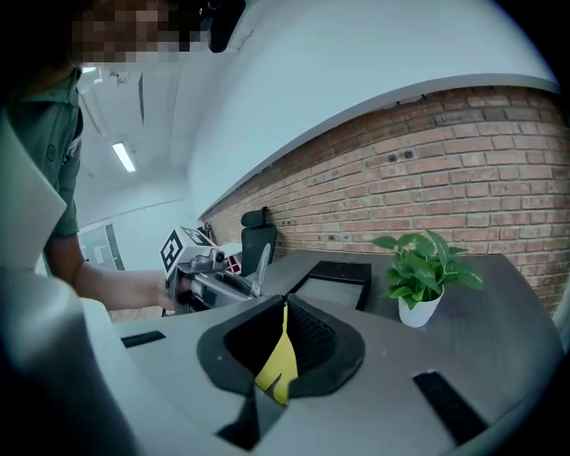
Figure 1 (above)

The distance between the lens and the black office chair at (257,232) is 1.10m.
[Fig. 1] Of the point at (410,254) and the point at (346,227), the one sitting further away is the point at (346,227).
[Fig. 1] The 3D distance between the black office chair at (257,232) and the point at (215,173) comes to 1.05m.
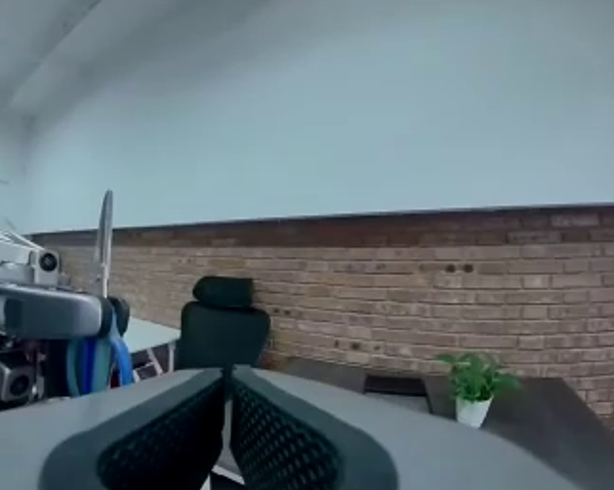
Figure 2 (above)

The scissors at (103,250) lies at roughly 0.16m from the camera.
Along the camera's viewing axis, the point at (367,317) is 1.25m out.
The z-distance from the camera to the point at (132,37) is 1.70m.
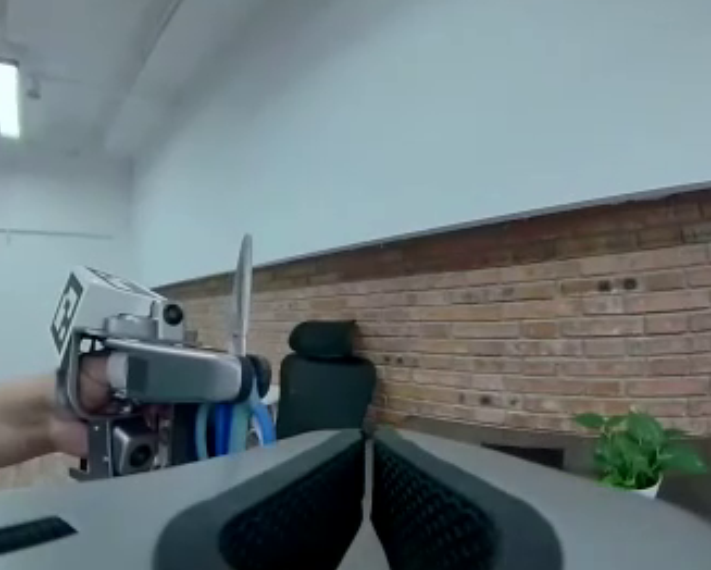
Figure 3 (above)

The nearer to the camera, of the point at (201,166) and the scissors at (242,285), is the scissors at (242,285).
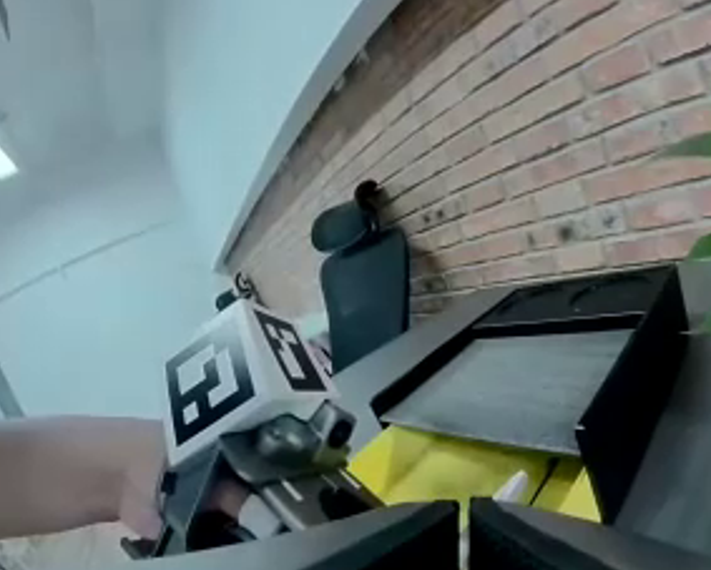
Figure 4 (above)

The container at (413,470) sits 0.30m from the camera.
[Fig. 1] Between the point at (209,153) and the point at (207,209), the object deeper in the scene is the point at (207,209).
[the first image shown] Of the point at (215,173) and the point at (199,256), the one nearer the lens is the point at (199,256).
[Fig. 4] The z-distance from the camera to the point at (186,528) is 0.16m.
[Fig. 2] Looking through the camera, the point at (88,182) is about 1.84m away.
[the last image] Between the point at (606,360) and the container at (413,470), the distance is 0.18m.
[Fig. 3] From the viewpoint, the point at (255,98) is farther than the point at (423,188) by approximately 0.63m.
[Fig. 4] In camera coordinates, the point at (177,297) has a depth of 3.95m.
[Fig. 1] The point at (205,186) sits 1.98m from the camera.
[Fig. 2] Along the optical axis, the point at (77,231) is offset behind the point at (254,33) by 0.65m.
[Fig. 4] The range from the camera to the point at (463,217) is 0.84m.
